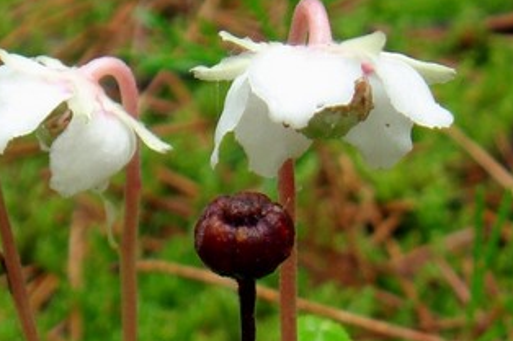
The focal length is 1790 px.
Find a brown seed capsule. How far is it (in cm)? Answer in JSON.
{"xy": [244, 235], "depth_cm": 11.6}
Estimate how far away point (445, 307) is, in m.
0.201
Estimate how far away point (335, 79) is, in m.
0.116
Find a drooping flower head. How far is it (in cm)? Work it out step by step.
Location: (322, 95)
Edges: (195, 72), (450, 115)
Size in the image = √((450 − 195)² + (115 − 72)²) = 259 px
Physical size ≈ 1.7 cm
Distance = focal length × physical size / size in the image = 1790 × 1.7 / 259 = 11.7 cm
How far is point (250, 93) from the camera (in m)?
0.120
